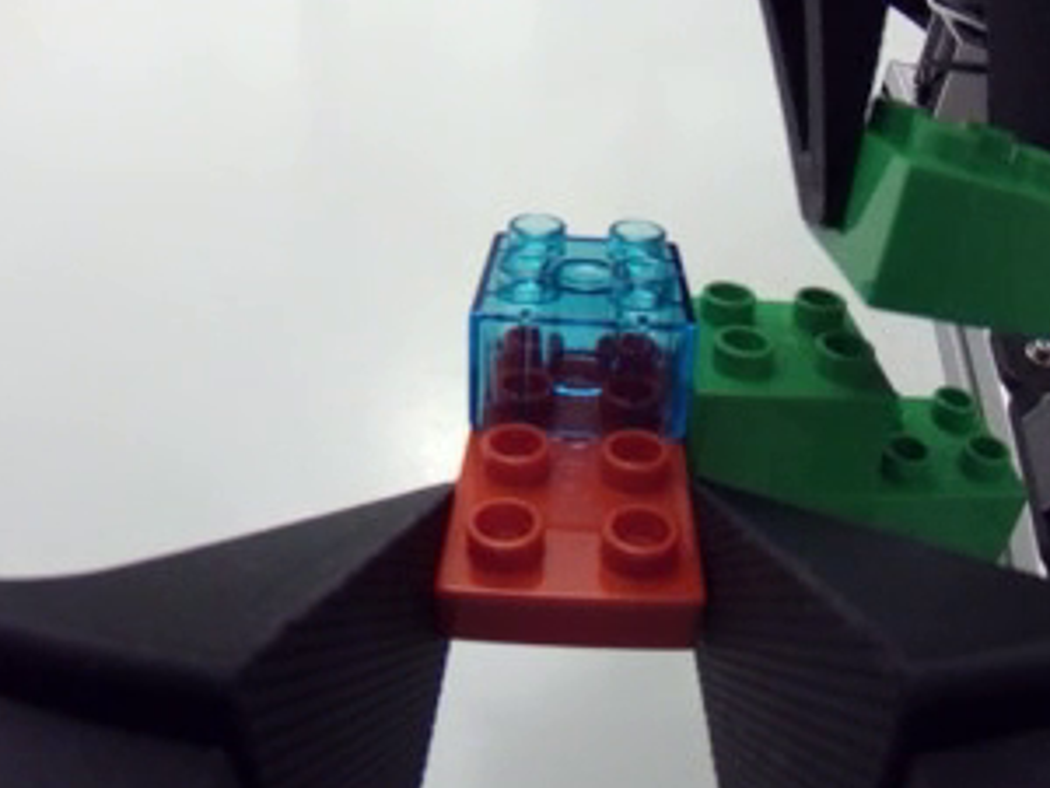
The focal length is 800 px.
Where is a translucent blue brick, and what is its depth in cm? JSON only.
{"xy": [582, 313], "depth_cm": 11.1}
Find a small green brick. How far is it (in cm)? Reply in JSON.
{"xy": [964, 239], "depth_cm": 8.8}
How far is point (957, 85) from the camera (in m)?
0.41
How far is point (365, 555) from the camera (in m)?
0.07
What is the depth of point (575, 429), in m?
0.11
